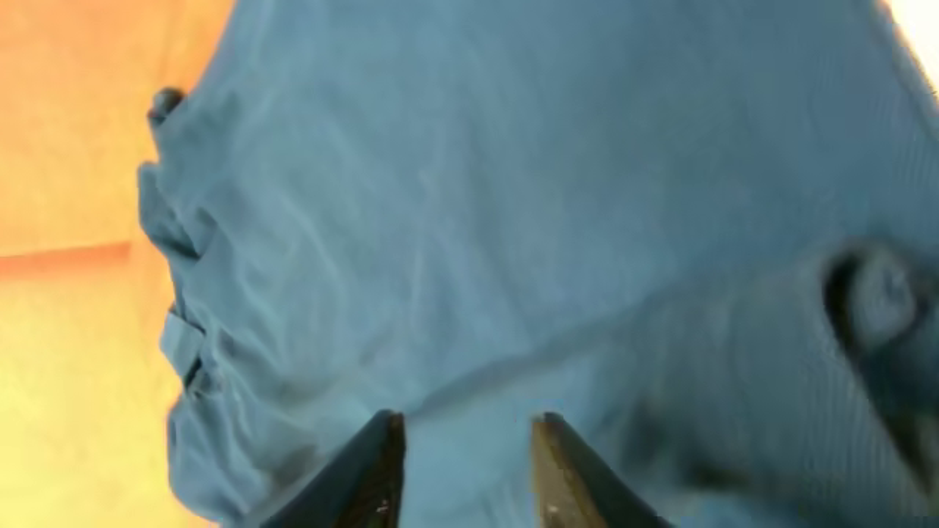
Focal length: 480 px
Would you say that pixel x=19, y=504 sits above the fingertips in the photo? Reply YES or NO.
NO
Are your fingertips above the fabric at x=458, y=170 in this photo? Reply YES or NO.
NO
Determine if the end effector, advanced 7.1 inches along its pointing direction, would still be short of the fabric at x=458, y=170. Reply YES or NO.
NO
